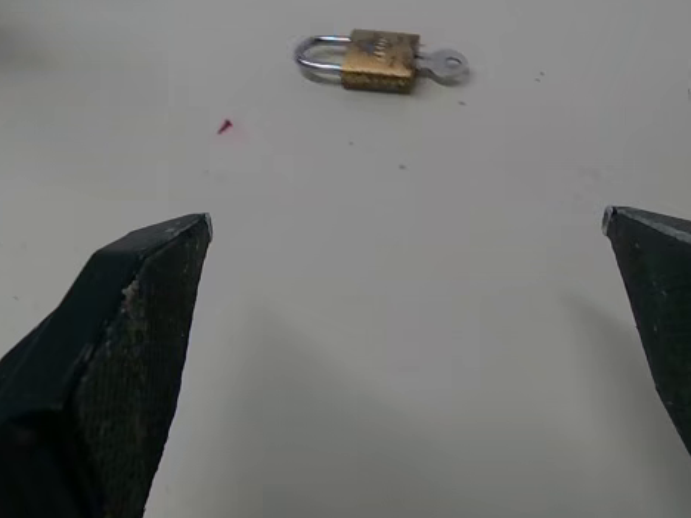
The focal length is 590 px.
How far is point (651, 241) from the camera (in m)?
0.088
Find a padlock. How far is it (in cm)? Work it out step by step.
Pixel: (381, 59)
Opposite edges: (294, 54), (466, 68)
Size in pixels = √((466 - 294)² + (68 - 54)²) = 173 px
Actual size ≈ 5.6 cm
Distance = focal length · actual size / size in pixels = 590 · 5.6 / 173 = 19.1 cm
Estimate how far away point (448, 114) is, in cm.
17.8
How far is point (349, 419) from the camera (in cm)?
10.5
